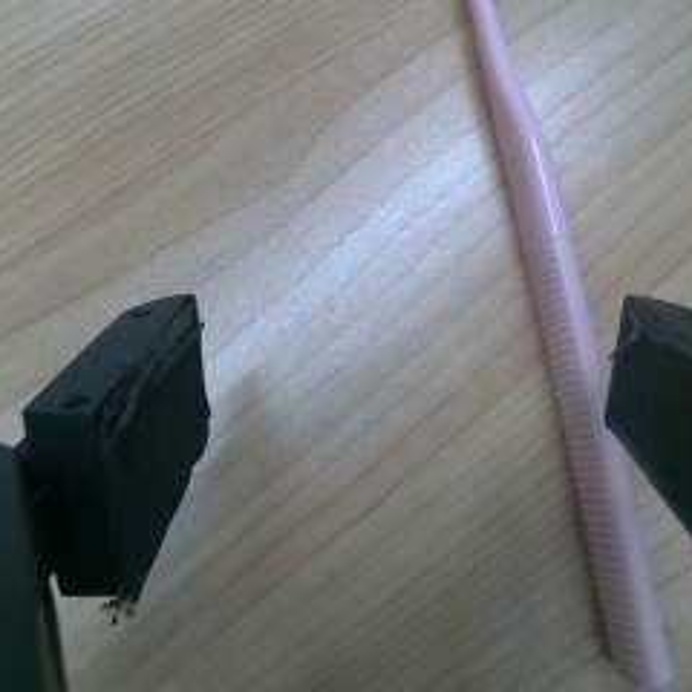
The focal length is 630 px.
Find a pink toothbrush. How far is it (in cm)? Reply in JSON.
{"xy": [569, 341], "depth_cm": 13.6}
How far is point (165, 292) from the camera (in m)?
0.14
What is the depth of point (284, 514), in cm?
13.0
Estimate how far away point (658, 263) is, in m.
0.14
